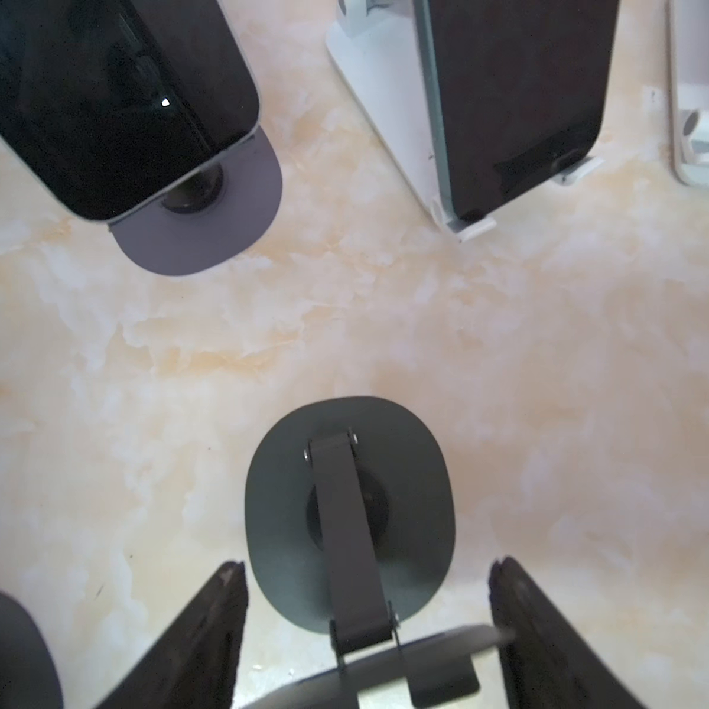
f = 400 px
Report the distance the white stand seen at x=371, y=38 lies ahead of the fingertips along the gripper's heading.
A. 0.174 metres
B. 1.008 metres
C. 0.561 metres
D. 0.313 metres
A. 0.174 metres
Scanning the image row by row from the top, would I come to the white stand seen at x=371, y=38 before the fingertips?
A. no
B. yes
B. yes
